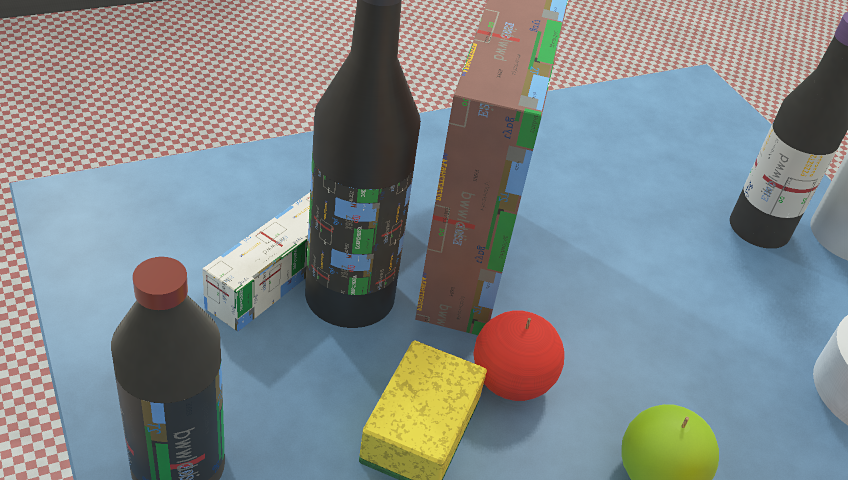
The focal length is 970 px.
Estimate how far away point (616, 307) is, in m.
0.843
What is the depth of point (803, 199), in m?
0.883
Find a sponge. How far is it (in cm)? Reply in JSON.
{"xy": [422, 415], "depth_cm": 68.5}
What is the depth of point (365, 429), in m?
0.671
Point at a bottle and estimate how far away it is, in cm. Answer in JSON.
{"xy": [169, 379], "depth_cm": 56.6}
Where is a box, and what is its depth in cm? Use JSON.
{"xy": [487, 159], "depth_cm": 67.7}
